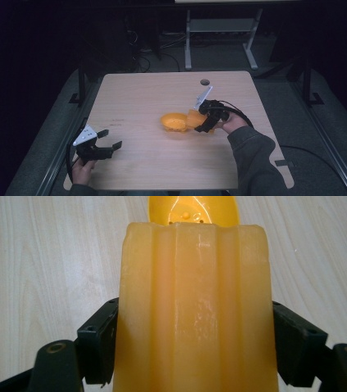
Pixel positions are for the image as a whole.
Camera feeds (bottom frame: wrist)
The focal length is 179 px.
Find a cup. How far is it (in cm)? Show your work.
Location: (196, 309)
Edge pixels: (119, 307), (272, 307)
Size in the image = 272 − 119 = 153 px
True size ≈ 6.6 cm
Distance from the camera = focal length × true size / size in the image = 179 × 6.6 / 153 = 7.7 cm
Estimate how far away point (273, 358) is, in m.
0.074
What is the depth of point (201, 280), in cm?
7.5
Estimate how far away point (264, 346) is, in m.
0.073
